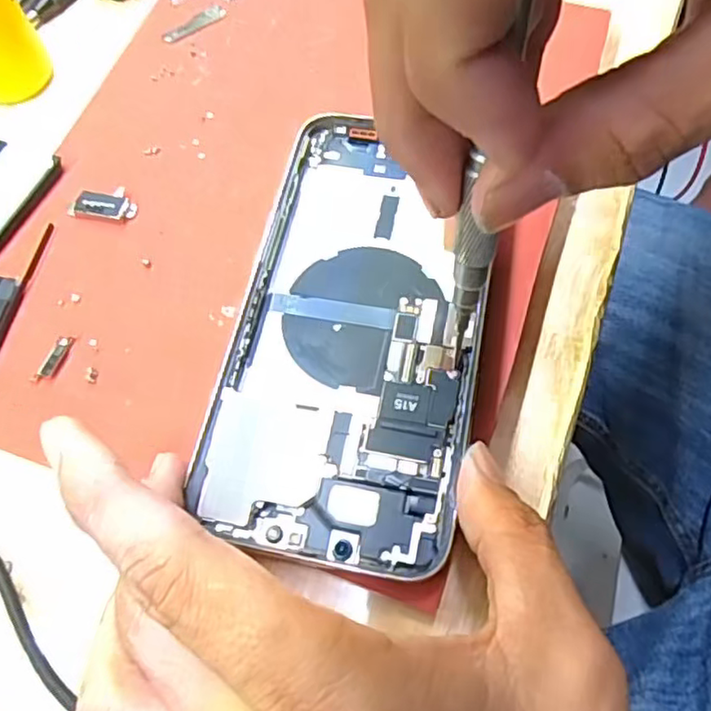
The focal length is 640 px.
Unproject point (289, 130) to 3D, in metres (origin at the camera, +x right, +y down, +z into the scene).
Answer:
(-0.026, -0.089, 0.252)

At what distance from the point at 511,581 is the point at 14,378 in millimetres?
169

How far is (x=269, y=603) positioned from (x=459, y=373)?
97 mm

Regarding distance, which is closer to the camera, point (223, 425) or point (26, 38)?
point (223, 425)

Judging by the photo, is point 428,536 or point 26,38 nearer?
point 428,536

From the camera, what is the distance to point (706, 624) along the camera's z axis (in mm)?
316

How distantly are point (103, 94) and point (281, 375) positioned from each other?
15.5 cm

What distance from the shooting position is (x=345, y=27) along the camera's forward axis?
275mm

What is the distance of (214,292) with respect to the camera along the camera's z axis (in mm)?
221

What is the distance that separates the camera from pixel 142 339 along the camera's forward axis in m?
0.215

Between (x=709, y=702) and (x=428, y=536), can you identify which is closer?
(x=428, y=536)

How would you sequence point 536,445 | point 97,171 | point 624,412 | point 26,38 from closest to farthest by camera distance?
1. point 536,445
2. point 97,171
3. point 26,38
4. point 624,412

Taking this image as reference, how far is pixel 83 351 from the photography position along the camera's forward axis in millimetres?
215

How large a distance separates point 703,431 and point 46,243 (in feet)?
1.196

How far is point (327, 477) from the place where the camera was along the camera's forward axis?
7.17 inches

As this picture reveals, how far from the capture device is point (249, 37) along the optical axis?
27.5 centimetres

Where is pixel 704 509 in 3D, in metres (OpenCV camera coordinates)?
(0.205, 0.090, 0.373)

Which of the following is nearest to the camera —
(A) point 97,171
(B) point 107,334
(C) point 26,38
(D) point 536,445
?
(D) point 536,445

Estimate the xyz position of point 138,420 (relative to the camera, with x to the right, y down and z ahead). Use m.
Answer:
(-0.069, 0.020, 0.201)

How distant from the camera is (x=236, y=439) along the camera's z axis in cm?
18.8

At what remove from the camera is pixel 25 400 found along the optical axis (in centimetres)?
20.8

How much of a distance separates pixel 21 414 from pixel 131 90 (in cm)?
14.2

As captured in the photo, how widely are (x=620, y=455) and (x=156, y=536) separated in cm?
35.7
